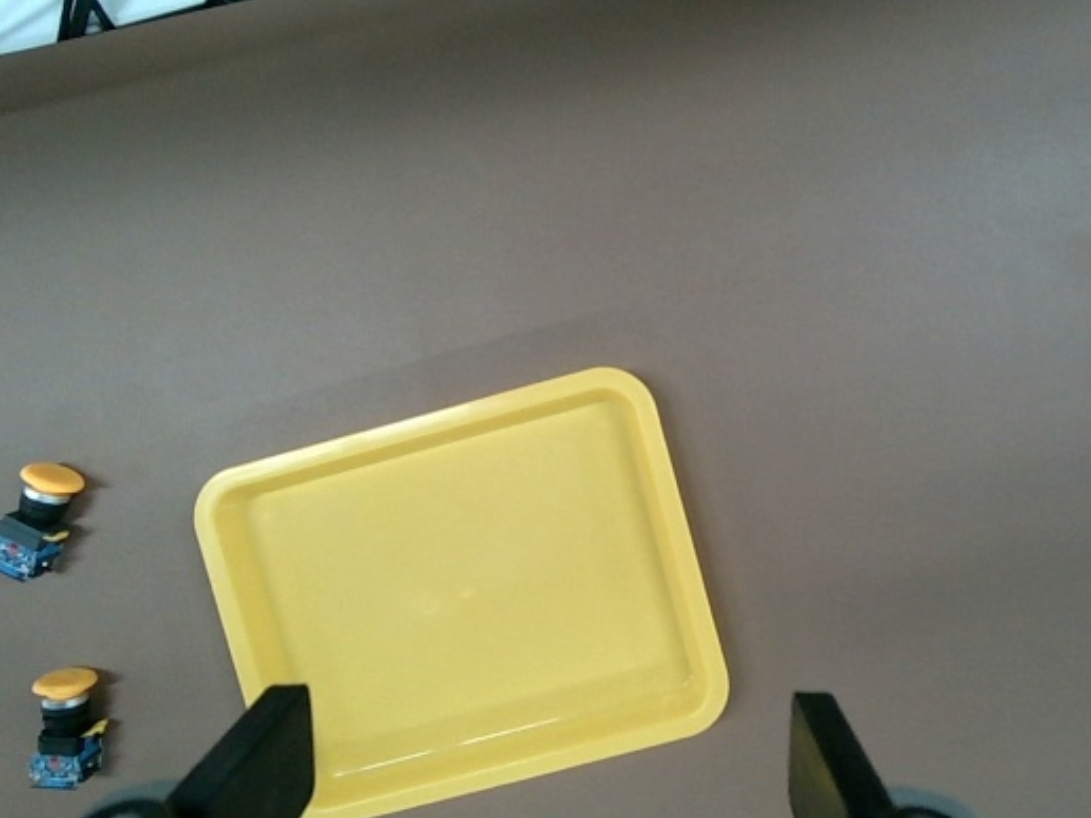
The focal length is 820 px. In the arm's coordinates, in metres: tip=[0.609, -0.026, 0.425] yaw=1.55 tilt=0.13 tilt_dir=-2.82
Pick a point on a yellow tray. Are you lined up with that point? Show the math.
Yellow tray: pixel (474, 578)
Where the gripper would land: (619, 495)
Offset right in the image ≈ -0.107 m
Offset up in the image ≈ -0.059 m
Image right, in the arm's axes = (cos(yaw), sin(yaw)) = (cos(1.55), sin(1.55)) = (0.021, 1.000)
Image up, in the arm's axes = (-sin(yaw), cos(yaw)) = (-1.000, 0.021)
Move = offset right × image right + offset up × image up = -0.107 × (0.021, 1.000) + (-0.059) × (-1.000, 0.021) = (0.057, -0.108) m
New position = tip + move = (0.609, -0.026) + (0.057, -0.108) = (0.666, -0.134) m
Length of the move = √(0.057² + (-0.108)²) = 0.122 m
Lined up (within 0.02 m)? 0.122 ≥ 0.02, so no
